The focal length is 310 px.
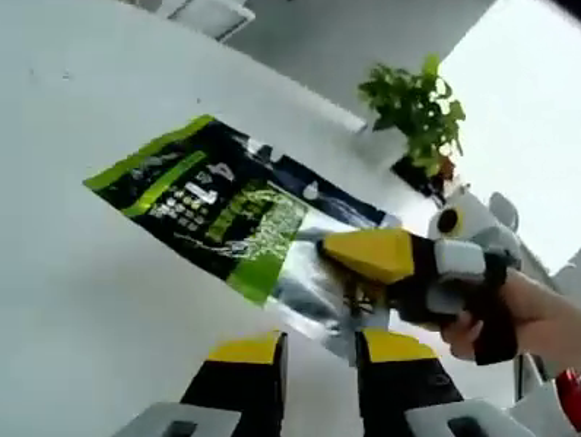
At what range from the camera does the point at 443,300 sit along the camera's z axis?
0.174 metres

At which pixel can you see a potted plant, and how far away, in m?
(412, 111), 0.769 m

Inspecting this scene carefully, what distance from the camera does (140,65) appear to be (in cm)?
37.8

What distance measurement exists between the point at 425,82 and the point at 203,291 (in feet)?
2.954

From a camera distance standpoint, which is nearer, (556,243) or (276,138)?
(276,138)

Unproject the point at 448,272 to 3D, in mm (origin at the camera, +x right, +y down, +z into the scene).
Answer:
(87, 31, 154)

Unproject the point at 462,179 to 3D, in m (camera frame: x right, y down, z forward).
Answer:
(0.934, -0.205, 1.494)

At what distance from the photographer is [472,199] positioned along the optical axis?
229mm

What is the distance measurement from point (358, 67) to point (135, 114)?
231.4 centimetres

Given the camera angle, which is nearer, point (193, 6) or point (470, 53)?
point (193, 6)

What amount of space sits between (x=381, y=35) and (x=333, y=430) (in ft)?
8.455

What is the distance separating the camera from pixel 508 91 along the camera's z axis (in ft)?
5.646

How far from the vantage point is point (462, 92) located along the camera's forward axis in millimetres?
1912

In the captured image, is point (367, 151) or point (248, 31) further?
point (248, 31)

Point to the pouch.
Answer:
(235,218)

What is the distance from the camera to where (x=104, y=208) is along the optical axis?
0.587 ft

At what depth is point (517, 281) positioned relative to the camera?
0.178 meters

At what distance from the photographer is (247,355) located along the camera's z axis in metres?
0.091

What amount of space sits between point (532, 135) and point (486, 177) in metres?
0.493
